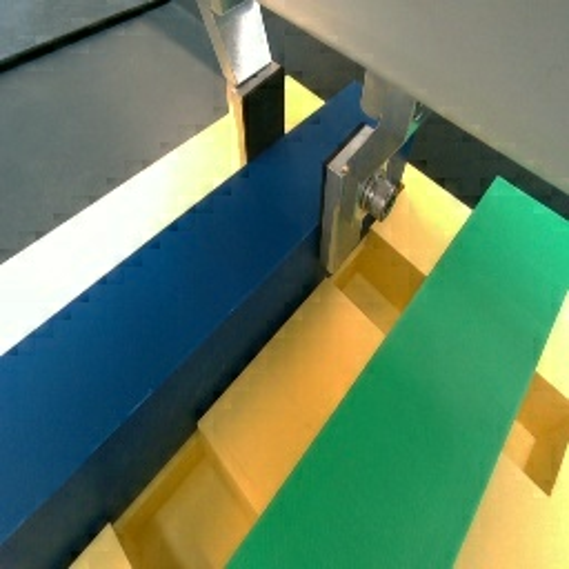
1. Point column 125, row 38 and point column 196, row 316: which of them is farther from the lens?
point column 125, row 38
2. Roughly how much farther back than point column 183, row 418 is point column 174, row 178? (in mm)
approximately 62 mm
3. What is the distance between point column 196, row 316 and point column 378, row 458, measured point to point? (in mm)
approximately 59 mm
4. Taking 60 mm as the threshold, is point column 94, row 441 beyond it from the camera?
yes
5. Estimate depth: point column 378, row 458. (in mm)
approximately 89 mm
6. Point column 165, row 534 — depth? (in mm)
approximately 120 mm
